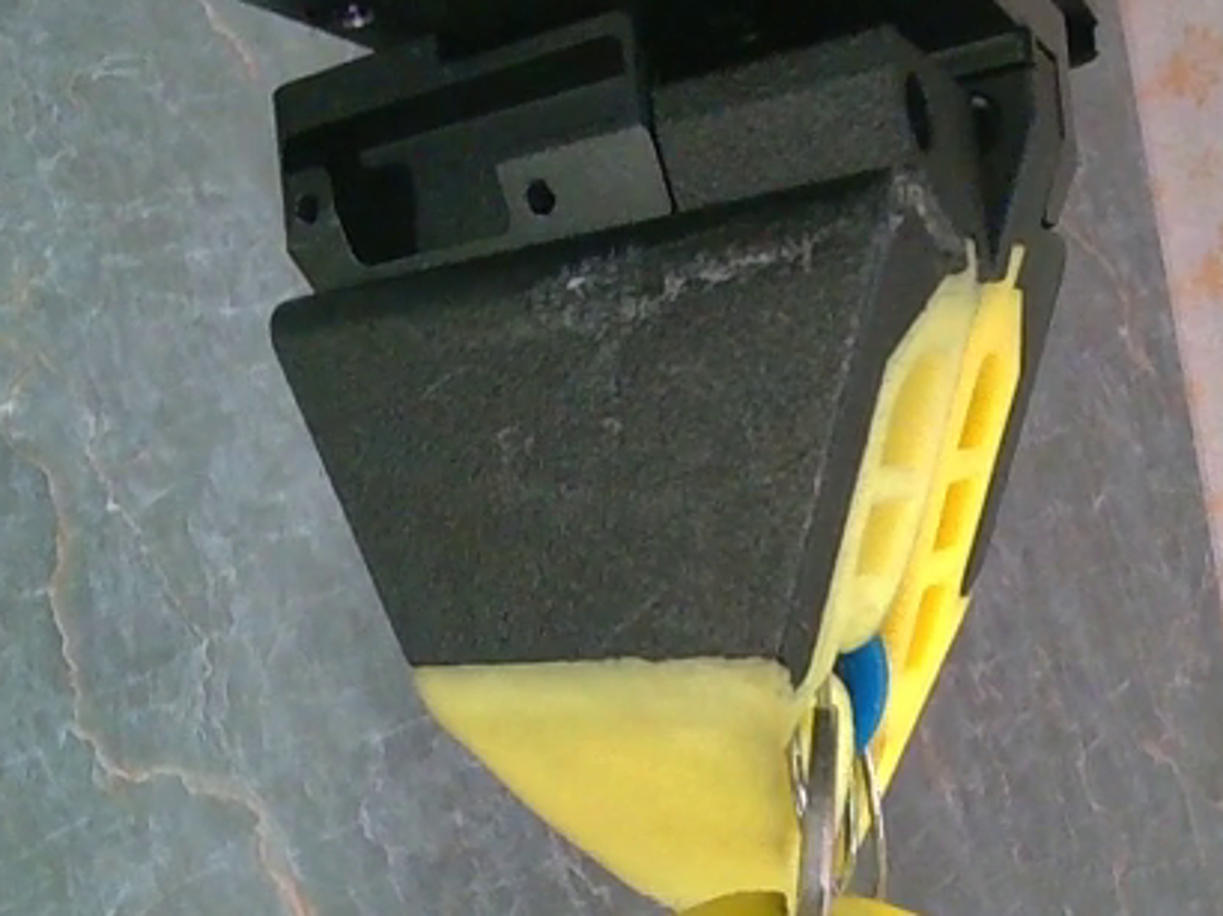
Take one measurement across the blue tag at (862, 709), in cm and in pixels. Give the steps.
True size ≈ 1.0 cm
Edge pixels: (862, 642), (862, 750)
Size in pixels = 750 − 642 = 108 px
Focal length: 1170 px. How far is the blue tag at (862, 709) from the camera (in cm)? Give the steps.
Distance = focal length × true size ÷ size in pixels = 1170 × 1.0 ÷ 108 = 10.8 cm
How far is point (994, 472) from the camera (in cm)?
12.4
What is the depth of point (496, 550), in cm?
9.5
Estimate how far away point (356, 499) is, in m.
0.10
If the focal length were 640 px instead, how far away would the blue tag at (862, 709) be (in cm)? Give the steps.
Distance = focal length × true size ÷ size in pixels = 640 × 1.0 ÷ 108 = 5.9 cm
